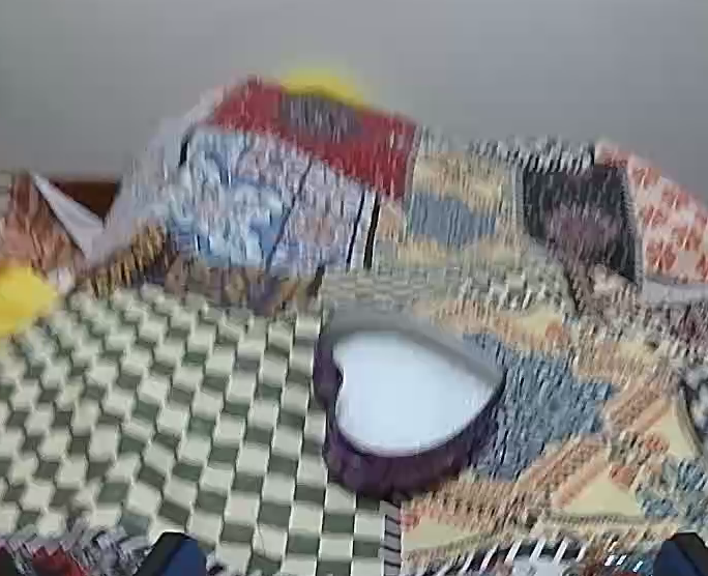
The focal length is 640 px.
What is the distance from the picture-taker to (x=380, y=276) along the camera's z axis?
21.68 inches

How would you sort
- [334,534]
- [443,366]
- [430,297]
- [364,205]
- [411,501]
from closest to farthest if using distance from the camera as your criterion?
[334,534] → [411,501] → [443,366] → [430,297] → [364,205]

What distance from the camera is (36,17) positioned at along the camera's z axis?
53.62 inches

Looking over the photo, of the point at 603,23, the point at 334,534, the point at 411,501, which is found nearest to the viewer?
the point at 334,534

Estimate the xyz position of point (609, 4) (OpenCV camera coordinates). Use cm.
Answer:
(57.3, -68.8, 131.3)

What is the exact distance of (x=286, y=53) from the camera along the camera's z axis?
4.671 feet

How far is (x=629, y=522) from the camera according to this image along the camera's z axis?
245 mm

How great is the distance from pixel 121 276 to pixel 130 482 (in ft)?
0.69

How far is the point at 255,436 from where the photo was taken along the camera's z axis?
1.018 feet

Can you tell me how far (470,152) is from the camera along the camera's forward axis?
2.644ft

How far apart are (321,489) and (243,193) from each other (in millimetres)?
376

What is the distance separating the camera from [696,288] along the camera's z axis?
2.174ft

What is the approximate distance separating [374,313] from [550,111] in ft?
4.20

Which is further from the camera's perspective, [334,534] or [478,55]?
[478,55]

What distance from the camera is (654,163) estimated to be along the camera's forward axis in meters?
1.50

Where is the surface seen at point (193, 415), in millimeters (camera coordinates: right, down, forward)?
(-83, 63, 312)

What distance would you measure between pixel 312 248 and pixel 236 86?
34.6cm

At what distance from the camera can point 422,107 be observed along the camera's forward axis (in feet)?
4.85

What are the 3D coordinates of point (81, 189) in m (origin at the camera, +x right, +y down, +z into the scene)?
(-0.438, -0.167, 0.949)

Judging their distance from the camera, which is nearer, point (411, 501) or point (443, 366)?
point (411, 501)

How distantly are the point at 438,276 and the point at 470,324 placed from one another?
0.489ft

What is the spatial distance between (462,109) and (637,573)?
4.512ft
